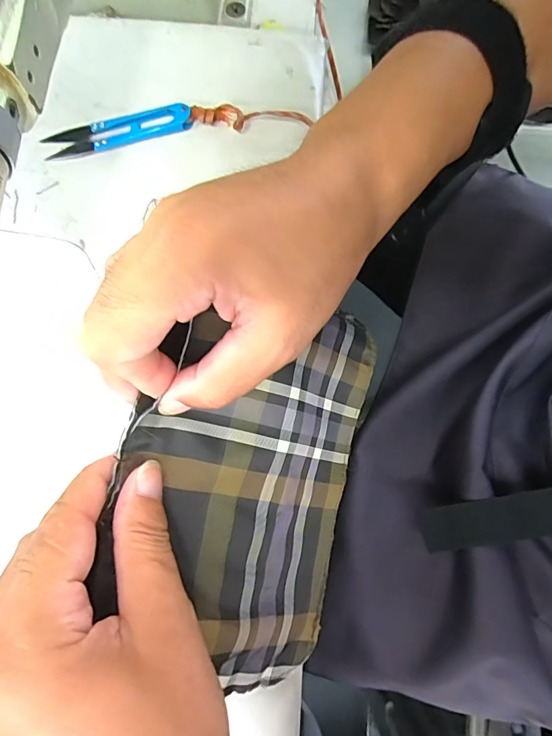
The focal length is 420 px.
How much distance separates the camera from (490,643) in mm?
303

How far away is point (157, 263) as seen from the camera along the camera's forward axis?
13.5 cm

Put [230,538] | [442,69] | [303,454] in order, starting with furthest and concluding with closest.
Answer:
[303,454], [230,538], [442,69]

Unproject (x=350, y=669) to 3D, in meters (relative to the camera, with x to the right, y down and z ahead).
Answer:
(0.059, 0.239, 0.337)

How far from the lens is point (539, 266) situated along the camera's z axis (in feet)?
1.34

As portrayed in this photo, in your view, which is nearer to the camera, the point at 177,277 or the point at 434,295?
the point at 177,277

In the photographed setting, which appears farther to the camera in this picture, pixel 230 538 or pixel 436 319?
pixel 436 319

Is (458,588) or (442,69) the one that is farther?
(458,588)

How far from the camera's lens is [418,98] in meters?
0.16

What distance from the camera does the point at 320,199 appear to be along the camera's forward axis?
152 millimetres

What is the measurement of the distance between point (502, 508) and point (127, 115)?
0.39 meters

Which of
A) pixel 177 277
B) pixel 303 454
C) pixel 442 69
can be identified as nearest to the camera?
pixel 177 277

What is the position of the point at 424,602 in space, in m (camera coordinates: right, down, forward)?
(0.115, 0.181, 0.327)

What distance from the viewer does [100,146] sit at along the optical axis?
0.947 ft

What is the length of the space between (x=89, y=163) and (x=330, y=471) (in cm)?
25.7

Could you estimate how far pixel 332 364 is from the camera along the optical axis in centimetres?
23.6

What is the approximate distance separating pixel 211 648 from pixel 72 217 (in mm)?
264

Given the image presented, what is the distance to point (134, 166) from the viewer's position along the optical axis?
288mm

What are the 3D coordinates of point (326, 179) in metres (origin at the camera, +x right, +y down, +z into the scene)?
(0.018, -0.069, 0.155)

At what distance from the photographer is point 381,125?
163mm

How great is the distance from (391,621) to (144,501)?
0.25m

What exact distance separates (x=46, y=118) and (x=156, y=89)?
0.08 m

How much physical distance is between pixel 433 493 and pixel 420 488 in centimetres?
1.2
